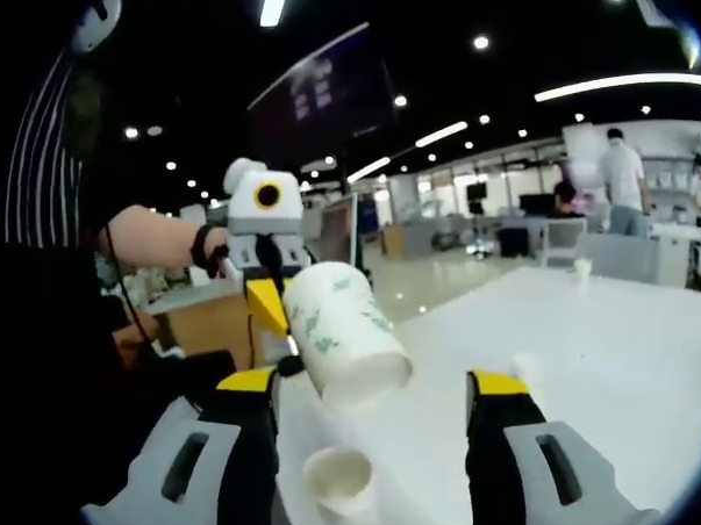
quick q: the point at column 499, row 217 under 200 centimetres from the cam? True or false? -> false
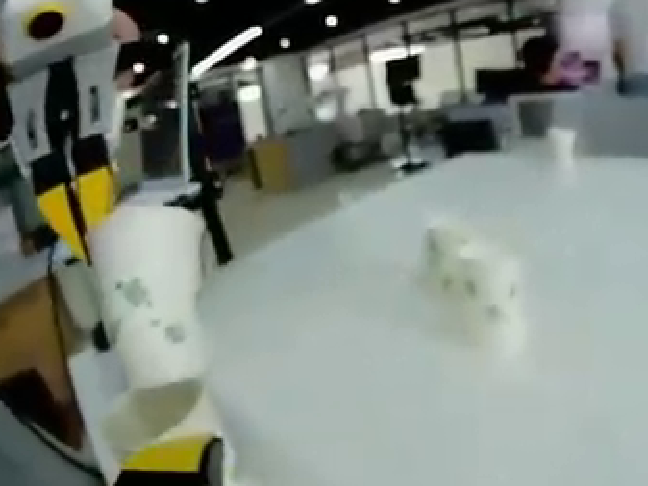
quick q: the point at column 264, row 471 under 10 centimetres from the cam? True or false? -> false
